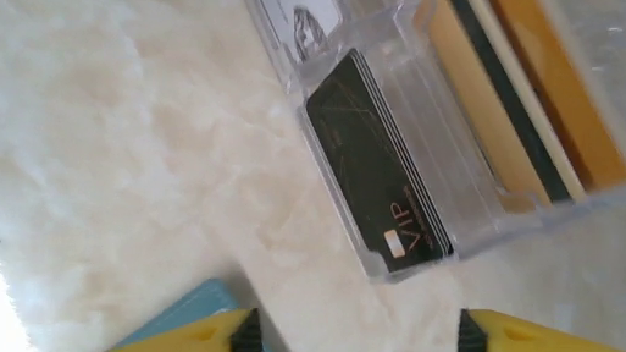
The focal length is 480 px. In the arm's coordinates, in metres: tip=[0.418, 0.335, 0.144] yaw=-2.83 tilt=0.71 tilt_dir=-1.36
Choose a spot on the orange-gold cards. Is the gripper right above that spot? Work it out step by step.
Orange-gold cards: at (559, 73)
Spot straight below the gripper: (335, 301)
Error right in the picture ≈ 0.062 m
Error up in the picture ≈ 0.067 m
Picture right, in the arm's axes = (cos(yaw), sin(yaw)) = (cos(-2.83), sin(-2.83)) = (-0.952, -0.307)
Picture up, in the arm's axes = (-sin(yaw), cos(yaw)) = (0.307, -0.952)
Move = error right × picture right + error up × picture up = 0.062 × (-0.952, -0.307) + 0.067 × (0.307, -0.952) = (-0.038, -0.083) m
New position = tip + move = (0.418, 0.335) + (-0.038, -0.083) = (0.380, 0.252) m
Distance to move = √((-0.038)² + (-0.083)²) = 0.091 m
Lined up (within 0.02 m)? 0.091 ≥ 0.02, so no
